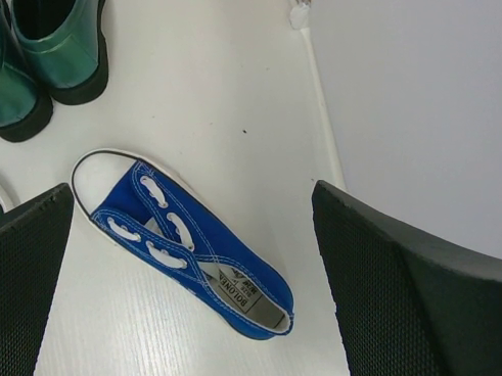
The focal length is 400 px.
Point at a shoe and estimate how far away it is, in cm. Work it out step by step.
Position in the image: (130, 197)
Edges: (79, 160), (292, 315)
Span in pixels = √((292 − 79)² + (315 − 160)²) = 263 px
Real span ≈ 24.2 cm
Depth = focal length × real span ÷ span in pixels = 400 × 24.2 ÷ 263 = 36.8 cm
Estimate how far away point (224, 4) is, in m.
0.497
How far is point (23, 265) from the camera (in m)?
0.106
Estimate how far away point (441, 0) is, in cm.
22.7
